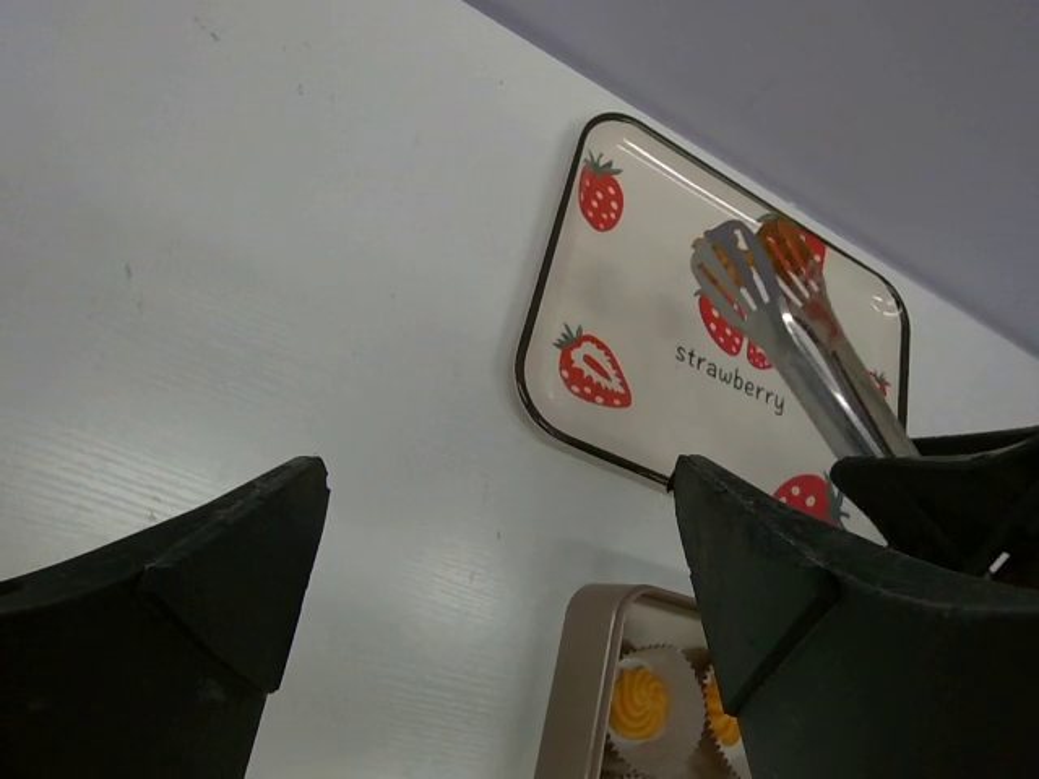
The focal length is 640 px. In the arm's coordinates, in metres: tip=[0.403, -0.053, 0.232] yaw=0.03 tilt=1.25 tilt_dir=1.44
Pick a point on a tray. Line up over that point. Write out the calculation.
Tray: at (679, 388)
Spot straight below the gripper: (339, 546)
Error right in the image ≈ 0.228 m
Error up in the image ≈ 0.118 m
Image right, in the arm's axes = (cos(yaw), sin(yaw)) = (cos(0.03), sin(0.03)) = (1.000, 0.030)
Image up, in the arm's axes = (-sin(yaw), cos(yaw)) = (-0.030, 1.000)
Move = error right * image right + error up * image up = 0.228 * (1.000, 0.030) + 0.118 * (-0.030, 1.000) = (0.224, 0.125) m
New position = tip + move = (0.403, -0.053) + (0.224, 0.125) = (0.627, 0.072) m
Length of the move = sqrt(0.224^2 + 0.125^2) = 0.257 m
Lined up before moving (within 0.02 m)? 0.257 >= 0.02, so no
